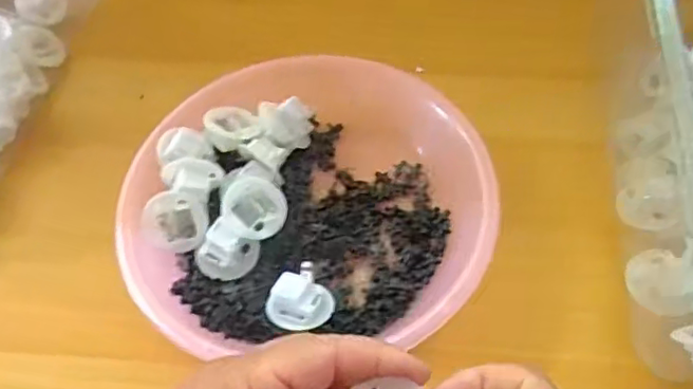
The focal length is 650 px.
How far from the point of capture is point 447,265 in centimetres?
32.1

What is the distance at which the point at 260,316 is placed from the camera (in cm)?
31.9

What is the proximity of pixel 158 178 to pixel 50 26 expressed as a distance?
18.9 centimetres

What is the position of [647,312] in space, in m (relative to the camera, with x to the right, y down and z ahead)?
(0.144, 0.056, 0.310)

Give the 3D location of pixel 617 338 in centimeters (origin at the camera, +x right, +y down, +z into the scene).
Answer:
(13.0, 6.9, 31.2)

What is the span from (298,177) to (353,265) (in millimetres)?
66

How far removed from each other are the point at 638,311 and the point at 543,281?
0.05m

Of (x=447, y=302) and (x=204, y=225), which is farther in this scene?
(x=204, y=225)

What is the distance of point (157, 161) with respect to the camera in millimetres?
351

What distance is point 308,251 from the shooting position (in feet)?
1.14

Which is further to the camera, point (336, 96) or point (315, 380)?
point (336, 96)

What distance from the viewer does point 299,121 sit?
0.37 m

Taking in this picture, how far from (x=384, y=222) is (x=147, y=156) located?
134mm

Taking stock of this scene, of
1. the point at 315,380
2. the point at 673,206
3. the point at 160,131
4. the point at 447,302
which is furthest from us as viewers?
the point at 160,131

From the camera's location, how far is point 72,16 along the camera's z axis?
471 mm

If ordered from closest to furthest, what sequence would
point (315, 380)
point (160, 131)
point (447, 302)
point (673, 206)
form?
point (315, 380) < point (447, 302) < point (673, 206) < point (160, 131)

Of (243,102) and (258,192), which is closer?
(258,192)

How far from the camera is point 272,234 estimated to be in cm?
33.8

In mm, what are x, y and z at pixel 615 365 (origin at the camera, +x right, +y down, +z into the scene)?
(127, 80, 306)

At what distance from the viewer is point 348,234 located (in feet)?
1.16

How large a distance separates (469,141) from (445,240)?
0.179 feet

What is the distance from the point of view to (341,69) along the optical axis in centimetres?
39.1

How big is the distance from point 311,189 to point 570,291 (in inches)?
5.92
